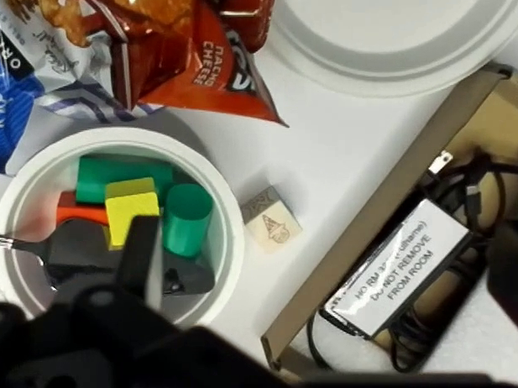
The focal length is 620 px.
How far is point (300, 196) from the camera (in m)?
0.448
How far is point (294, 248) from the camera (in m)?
0.459
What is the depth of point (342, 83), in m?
0.407
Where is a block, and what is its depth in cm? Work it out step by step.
Pixel: (269, 220)
Edge pixels: (253, 197), (284, 244)
Size in the image = √((284 − 253)² + (244 − 197)²) = 56 px
True size ≈ 3.8 cm
Depth = focal length × true size ÷ size in the image = 620 × 3.8 ÷ 56 = 42.1 cm
